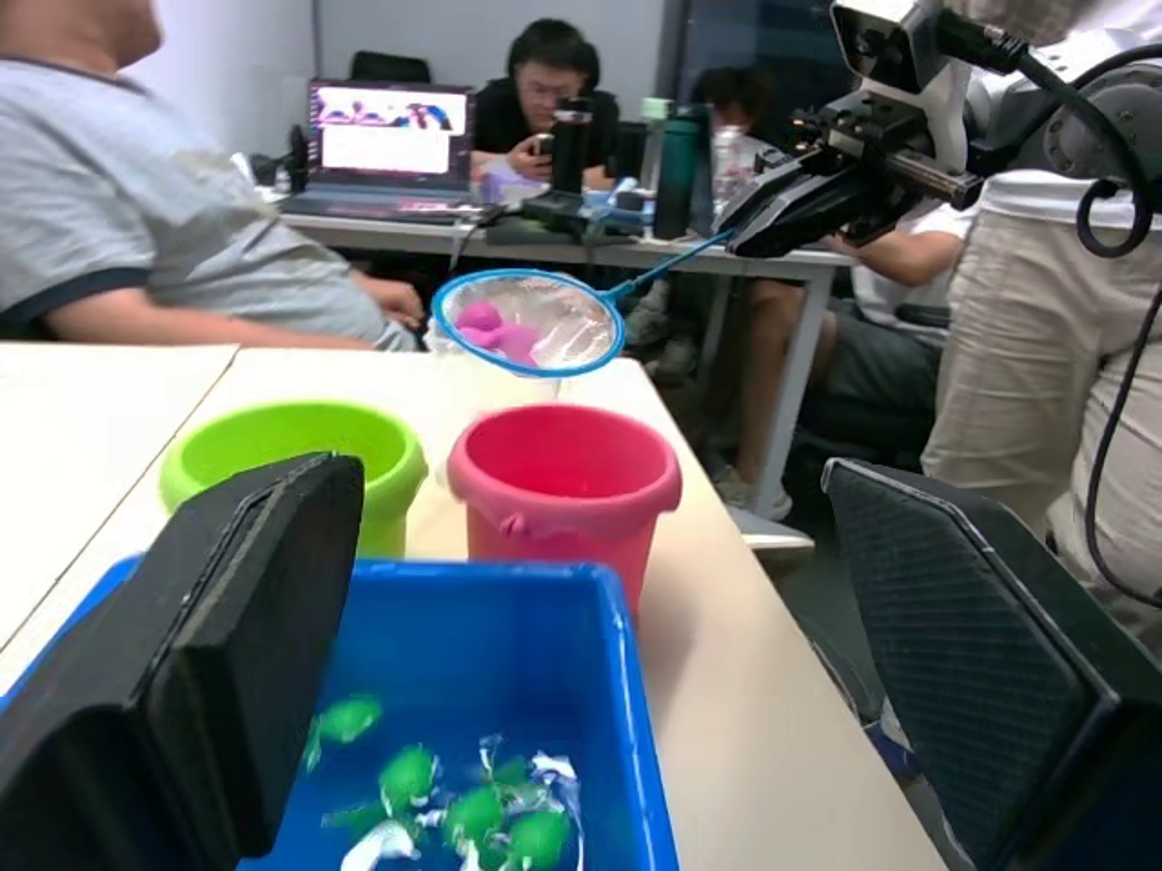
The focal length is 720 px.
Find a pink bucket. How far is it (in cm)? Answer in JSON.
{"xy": [578, 507], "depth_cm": 32.1}
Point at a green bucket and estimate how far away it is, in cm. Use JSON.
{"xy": [256, 436], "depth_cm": 37.7}
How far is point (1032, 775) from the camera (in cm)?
6.0
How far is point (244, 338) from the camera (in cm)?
84.4
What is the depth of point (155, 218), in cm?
87.6
